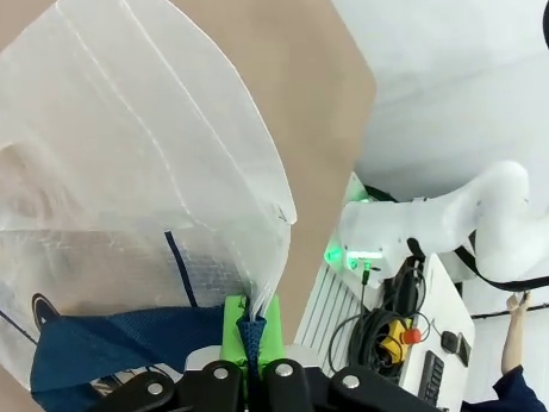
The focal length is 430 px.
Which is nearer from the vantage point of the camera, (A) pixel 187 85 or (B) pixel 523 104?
(A) pixel 187 85

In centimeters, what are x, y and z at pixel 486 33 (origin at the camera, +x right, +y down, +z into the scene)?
(64.8, -52.2, 113.6)

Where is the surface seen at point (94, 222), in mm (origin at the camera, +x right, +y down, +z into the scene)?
(-76, 7, 171)

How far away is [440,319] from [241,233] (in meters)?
1.23

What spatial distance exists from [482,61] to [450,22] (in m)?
0.17

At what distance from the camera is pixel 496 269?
707 mm

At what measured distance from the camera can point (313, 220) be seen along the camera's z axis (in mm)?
603

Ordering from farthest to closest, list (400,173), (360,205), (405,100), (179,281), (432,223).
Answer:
(400,173), (405,100), (360,205), (432,223), (179,281)

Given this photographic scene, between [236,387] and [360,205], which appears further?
[360,205]

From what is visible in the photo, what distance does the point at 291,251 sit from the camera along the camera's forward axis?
0.56 meters

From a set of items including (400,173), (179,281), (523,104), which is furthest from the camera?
(400,173)

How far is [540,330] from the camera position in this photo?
193.9 cm

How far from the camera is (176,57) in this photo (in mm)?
125

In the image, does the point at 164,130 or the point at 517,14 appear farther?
the point at 517,14

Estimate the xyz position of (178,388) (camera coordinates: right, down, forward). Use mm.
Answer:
(-24, 46, 100)

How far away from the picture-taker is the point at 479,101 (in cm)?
133.3

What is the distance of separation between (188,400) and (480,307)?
246.2cm

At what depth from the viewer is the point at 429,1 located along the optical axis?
1129mm

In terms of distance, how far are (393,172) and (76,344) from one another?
1.70 meters

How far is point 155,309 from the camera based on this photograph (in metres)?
0.17

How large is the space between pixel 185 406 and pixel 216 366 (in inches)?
0.59

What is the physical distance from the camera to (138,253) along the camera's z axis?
16.7 cm

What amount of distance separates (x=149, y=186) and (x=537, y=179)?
5.689ft
